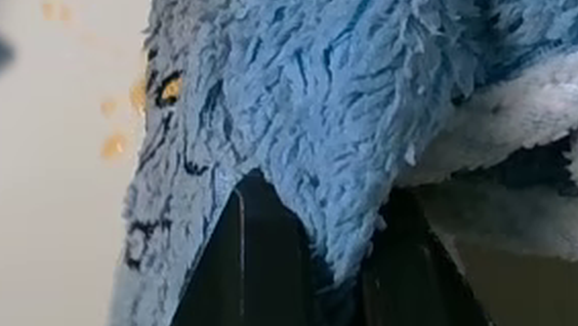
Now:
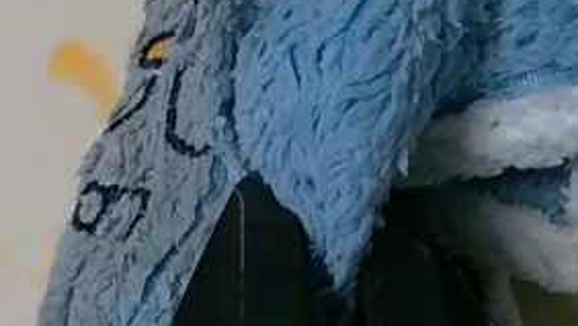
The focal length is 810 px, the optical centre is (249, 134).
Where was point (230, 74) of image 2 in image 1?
moved
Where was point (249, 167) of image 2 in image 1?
moved
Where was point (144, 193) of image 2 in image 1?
moved
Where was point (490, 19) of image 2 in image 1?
moved
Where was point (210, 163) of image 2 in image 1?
moved
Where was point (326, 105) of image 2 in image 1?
moved
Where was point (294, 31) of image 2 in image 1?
moved
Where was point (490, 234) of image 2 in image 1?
on the gripper
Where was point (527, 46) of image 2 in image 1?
moved
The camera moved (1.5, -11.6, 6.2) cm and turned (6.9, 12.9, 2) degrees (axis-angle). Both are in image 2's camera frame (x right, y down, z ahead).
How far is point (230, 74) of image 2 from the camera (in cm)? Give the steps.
In image 1: it moved, so can't triangulate
Depth by eye ≈ 11.3 cm
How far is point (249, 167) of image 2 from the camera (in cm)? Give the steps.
In image 1: it moved, so can't triangulate
Depth by eye ≈ 10.7 cm
